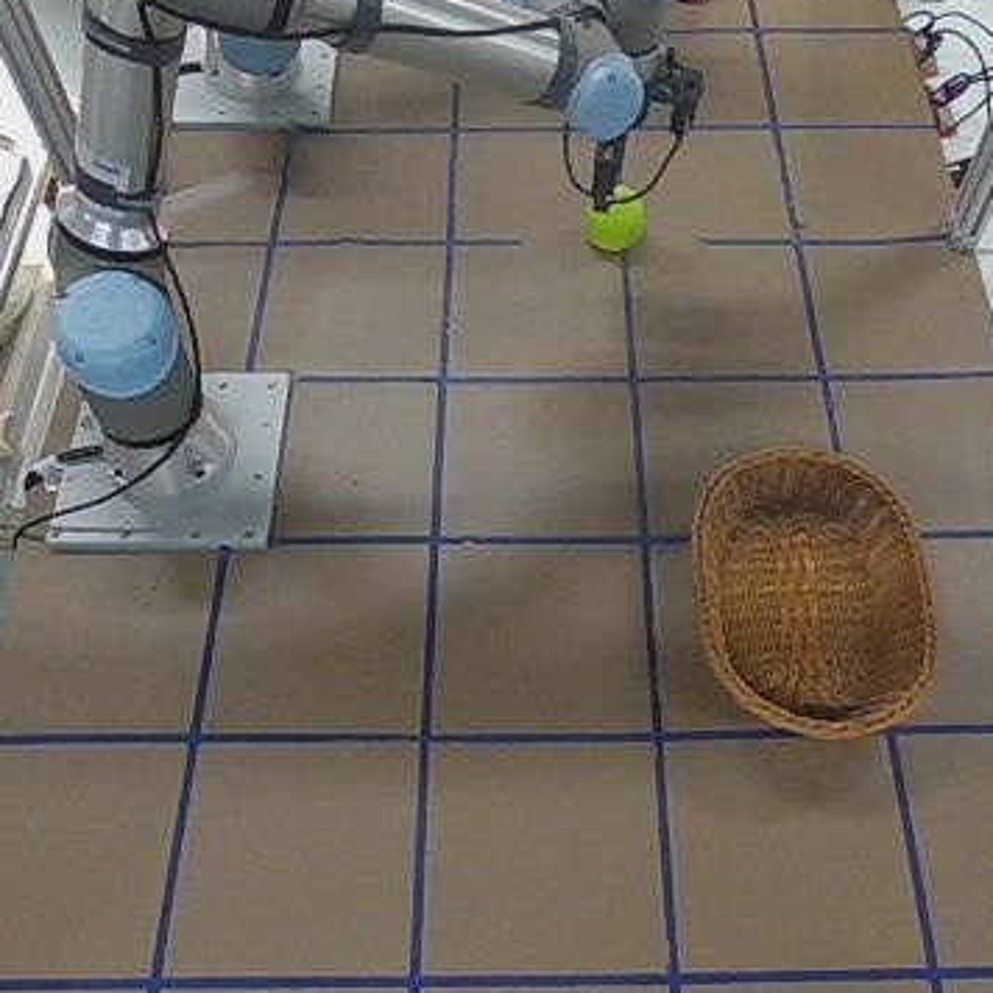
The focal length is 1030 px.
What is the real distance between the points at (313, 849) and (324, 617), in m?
0.26
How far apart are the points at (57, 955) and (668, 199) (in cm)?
120.6
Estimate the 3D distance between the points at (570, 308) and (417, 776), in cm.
66.6
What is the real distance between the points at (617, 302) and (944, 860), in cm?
79.4
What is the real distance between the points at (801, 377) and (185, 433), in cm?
74.7
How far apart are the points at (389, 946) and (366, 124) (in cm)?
119.9
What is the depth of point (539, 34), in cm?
92.4
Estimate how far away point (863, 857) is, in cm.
99.8
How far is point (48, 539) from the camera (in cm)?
117.9
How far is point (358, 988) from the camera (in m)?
0.94
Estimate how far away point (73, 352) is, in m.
1.02
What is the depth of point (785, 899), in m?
0.98
